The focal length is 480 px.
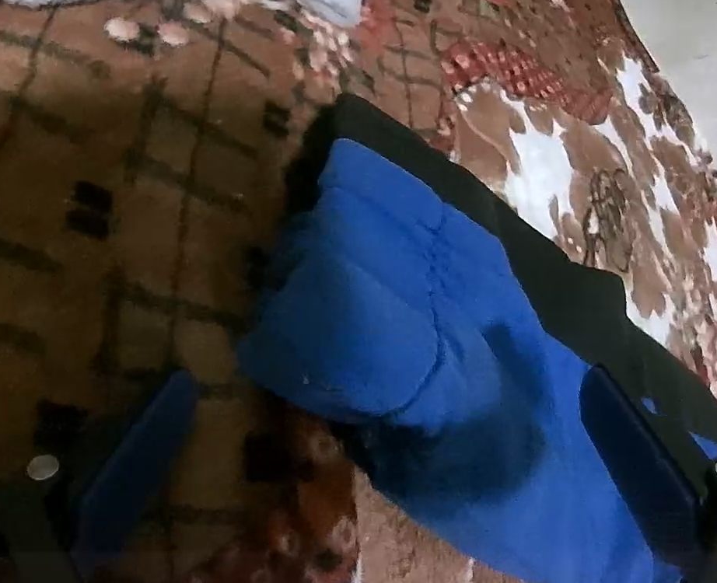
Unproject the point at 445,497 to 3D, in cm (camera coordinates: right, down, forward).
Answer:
(2.0, 5.0, 10.6)

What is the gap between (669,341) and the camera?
0.373 meters

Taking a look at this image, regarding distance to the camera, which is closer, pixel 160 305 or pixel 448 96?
pixel 160 305

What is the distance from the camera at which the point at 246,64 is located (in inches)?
5.30

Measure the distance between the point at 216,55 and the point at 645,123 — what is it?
74.1 centimetres

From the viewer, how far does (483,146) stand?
0.797 feet

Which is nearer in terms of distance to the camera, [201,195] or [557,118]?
[201,195]

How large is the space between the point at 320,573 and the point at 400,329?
6.4 centimetres

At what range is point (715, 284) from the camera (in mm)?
653

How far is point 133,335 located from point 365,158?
0.070 metres

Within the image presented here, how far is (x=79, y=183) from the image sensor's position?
91 millimetres

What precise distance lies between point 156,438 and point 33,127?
0.234 feet

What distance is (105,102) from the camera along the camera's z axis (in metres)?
0.098

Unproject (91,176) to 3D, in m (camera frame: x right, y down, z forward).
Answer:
(-0.060, -0.024, 0.093)

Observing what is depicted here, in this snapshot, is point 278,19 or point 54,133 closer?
point 54,133

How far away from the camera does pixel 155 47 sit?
111 mm

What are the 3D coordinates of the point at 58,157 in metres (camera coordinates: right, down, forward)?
(-0.067, -0.027, 0.087)

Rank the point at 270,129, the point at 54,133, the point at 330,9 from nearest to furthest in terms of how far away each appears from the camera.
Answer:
the point at 54,133 → the point at 270,129 → the point at 330,9

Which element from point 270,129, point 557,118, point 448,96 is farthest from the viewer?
point 557,118

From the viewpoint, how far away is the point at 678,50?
0.738 m

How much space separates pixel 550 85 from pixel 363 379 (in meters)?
0.395

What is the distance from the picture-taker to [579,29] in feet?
1.872

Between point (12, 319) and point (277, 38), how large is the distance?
12.8 cm
